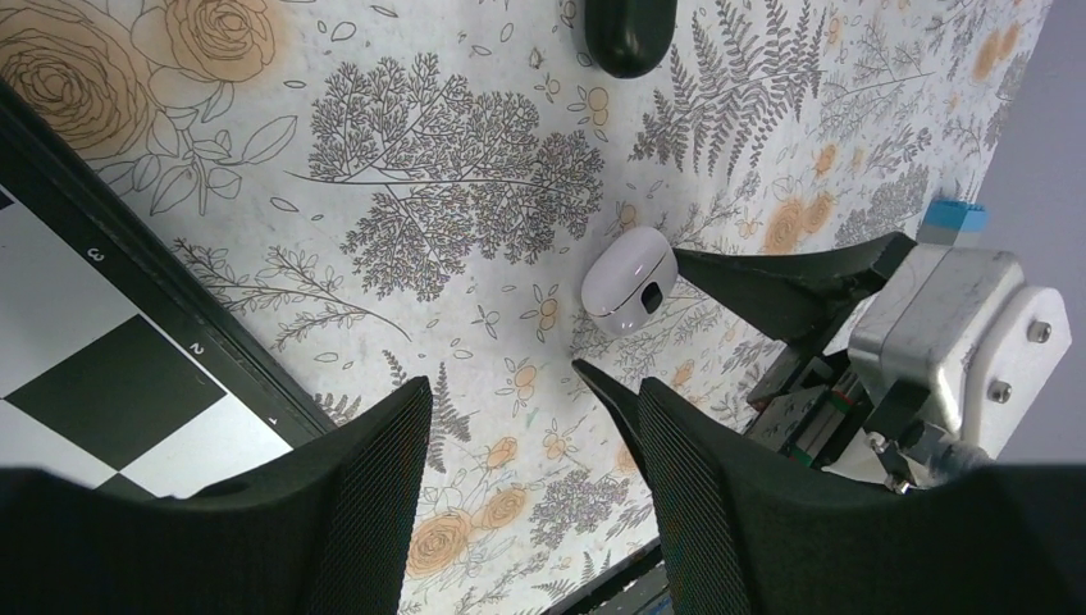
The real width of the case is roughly 0.053 meters.
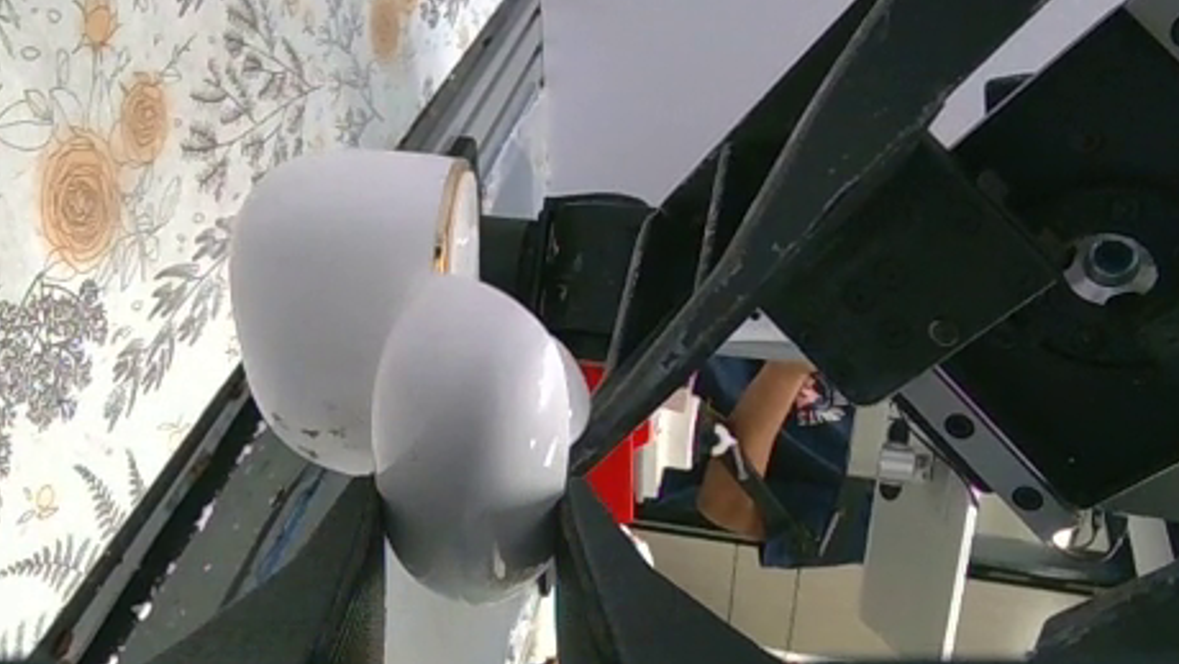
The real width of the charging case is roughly 0.023 meters.
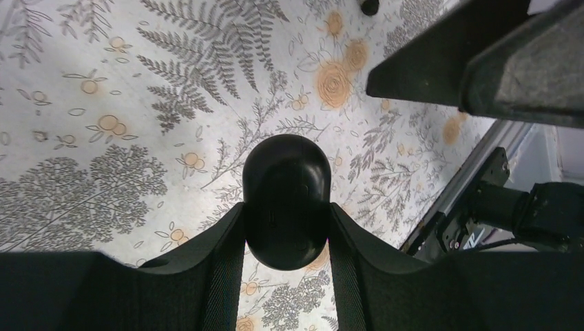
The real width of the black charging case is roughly 0.037 meters.
